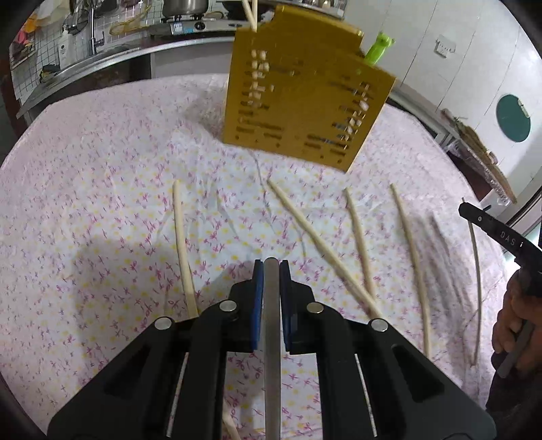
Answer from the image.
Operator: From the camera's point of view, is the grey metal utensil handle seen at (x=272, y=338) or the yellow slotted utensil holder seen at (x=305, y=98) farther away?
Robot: yellow slotted utensil holder
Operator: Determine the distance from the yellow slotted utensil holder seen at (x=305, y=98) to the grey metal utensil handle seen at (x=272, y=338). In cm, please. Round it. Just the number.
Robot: 19
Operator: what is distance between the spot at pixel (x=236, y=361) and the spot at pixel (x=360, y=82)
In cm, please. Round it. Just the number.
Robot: 24
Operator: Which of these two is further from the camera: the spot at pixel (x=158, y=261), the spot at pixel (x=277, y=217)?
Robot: spot at pixel (x=277, y=217)
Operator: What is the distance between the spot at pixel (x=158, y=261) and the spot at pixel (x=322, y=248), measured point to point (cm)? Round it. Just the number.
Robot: 13
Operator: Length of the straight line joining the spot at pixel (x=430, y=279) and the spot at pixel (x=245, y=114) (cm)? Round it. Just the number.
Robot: 26
